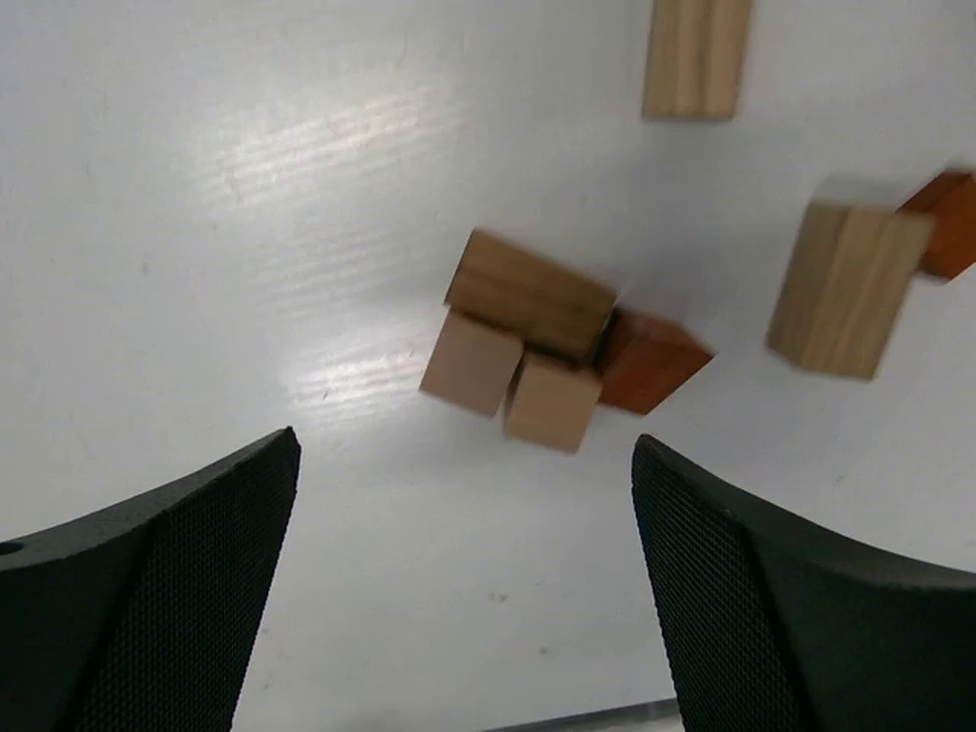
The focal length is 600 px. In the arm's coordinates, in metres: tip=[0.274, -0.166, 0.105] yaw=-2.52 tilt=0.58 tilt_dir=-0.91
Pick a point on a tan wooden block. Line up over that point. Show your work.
Tan wooden block: at (476, 357)
Going straight down, the gripper lands at: (476, 358)
Offset right in the picture ≈ 0.000 m
Offset up in the picture ≈ 0.000 m
Picture right, in the arm's axes = (cos(yaw), sin(yaw)) = (cos(-2.52), sin(-2.52)) = (-0.813, -0.582)
Picture up, in the arm's axes = (-sin(yaw), cos(yaw)) = (0.582, -0.813)
Move = offset right × picture right + offset up × picture up = 0.000 × (-0.813, -0.582) + 0.000 × (0.582, -0.813) = (0.000, 0.000) m
New position = tip + move = (0.274, -0.166) + (0.000, 0.000) = (0.274, -0.166) m
Length of the move = √(0.000² + 0.000²) = 0.000 m
Already lined up (within 0.02 m)? 0.000 < 0.02, so yes
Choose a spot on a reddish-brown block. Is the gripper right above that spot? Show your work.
Reddish-brown block: at (648, 357)
Going straight down, the gripper lands at: (476, 358)
Offset right in the picture ≈ 0.060 m
Offset up in the picture ≈ 0.004 m
Picture right, in the arm's axes = (cos(yaw), sin(yaw)) = (cos(-2.52), sin(-2.52)) = (-0.813, -0.582)
Picture up, in the arm's axes = (-sin(yaw), cos(yaw)) = (0.582, -0.813)
Move = offset right × picture right + offset up × picture up = 0.060 × (-0.813, -0.582) + 0.004 × (0.582, -0.813) = (-0.046, -0.038) m
New position = tip + move = (0.274, -0.166) + (-0.046, -0.038) = (0.228, -0.204) m
Length of the move = √((-0.046)² + (-0.038)²) = 0.060 m
Lined up (within 0.02 m)? 0.060 ≥ 0.02, so no
